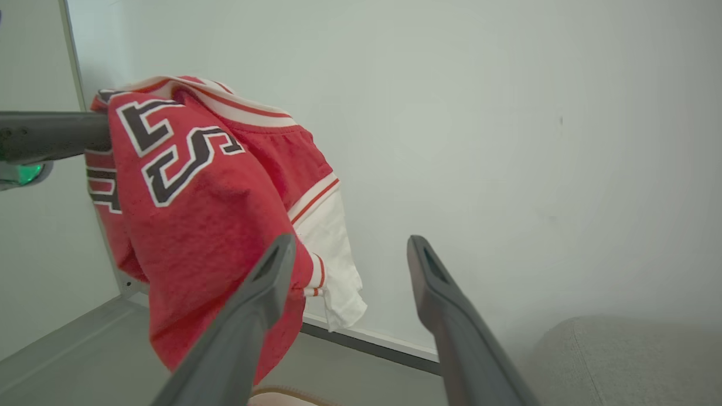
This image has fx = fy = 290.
How much farther away does the spot at (668, 119) sit than the grey seat seen at (637, 360)? No need to be exact. Answer: 11 cm
From the camera's point of view, is the spot at (664, 192) or the spot at (307, 117) farther away? Answer: the spot at (307, 117)
Distance of the spot at (47, 67) from the lens? No need to be exact. Answer: 59 cm
